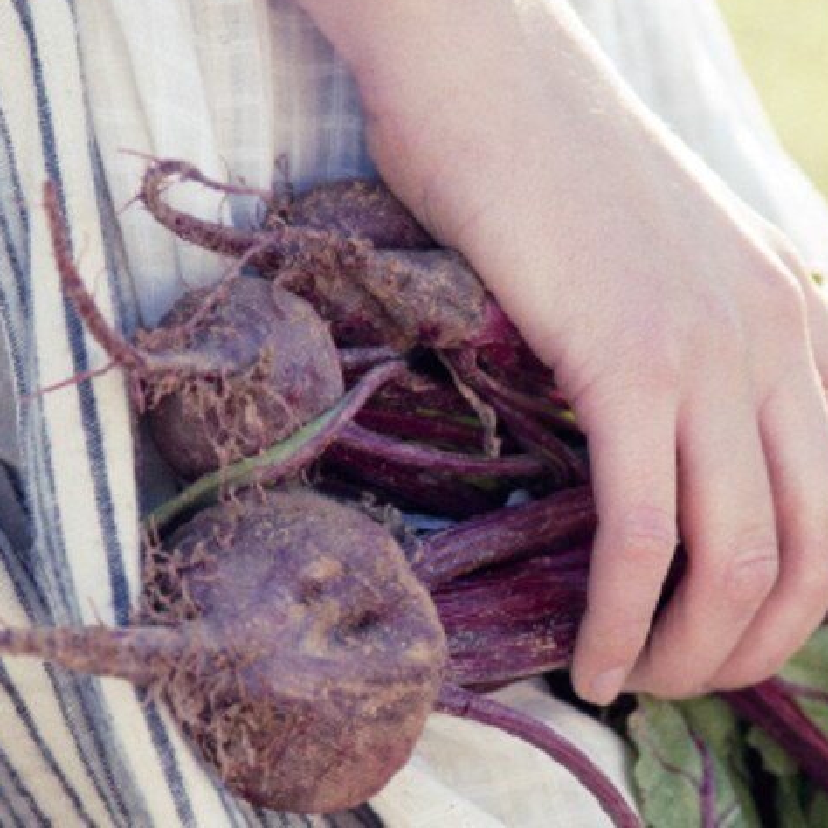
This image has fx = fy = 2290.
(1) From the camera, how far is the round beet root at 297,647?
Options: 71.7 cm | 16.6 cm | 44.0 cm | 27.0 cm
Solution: 44.0 cm
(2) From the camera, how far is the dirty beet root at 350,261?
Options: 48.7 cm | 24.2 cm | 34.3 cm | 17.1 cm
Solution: 48.7 cm
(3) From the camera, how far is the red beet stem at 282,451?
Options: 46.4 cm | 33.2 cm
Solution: 46.4 cm
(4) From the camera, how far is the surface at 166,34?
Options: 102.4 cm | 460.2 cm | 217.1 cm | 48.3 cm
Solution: 48.3 cm
